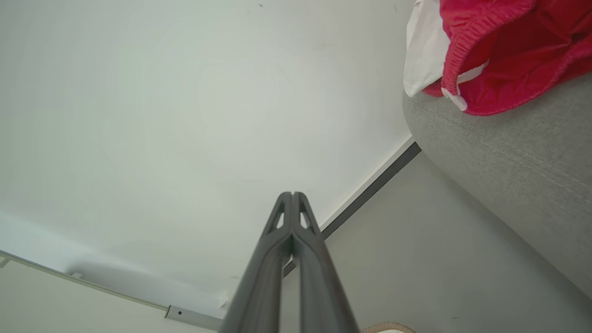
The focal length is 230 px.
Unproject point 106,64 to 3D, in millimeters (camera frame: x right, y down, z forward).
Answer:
(-454, -293, 524)

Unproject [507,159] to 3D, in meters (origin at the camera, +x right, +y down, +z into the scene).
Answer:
(0.193, -0.024, 0.197)

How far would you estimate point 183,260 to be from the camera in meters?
0.885

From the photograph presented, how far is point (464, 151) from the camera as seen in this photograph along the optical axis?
0.252m

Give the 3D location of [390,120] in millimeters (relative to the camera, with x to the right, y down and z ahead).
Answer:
(273, -185, 640)

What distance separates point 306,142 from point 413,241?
39.7cm

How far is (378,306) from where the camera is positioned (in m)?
0.582

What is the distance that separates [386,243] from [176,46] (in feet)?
2.459

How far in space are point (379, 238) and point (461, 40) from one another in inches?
23.94

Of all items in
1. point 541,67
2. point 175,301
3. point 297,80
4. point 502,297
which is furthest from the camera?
point 175,301

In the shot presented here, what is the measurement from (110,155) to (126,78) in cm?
23.9

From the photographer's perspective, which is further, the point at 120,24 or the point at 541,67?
the point at 120,24

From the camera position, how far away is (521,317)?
13.66 inches

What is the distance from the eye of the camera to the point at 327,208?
0.792 meters

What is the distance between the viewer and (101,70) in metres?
0.530

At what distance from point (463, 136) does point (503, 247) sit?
0.323 metres

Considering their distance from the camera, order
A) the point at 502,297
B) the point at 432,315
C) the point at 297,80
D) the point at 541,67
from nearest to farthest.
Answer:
the point at 541,67 < the point at 502,297 < the point at 432,315 < the point at 297,80

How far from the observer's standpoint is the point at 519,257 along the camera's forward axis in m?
0.388

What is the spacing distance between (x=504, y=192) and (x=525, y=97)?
3.49 inches

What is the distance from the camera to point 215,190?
0.725 metres

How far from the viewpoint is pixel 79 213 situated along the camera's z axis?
0.746 metres

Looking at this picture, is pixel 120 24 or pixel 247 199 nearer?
pixel 120 24

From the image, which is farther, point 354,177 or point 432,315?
point 354,177
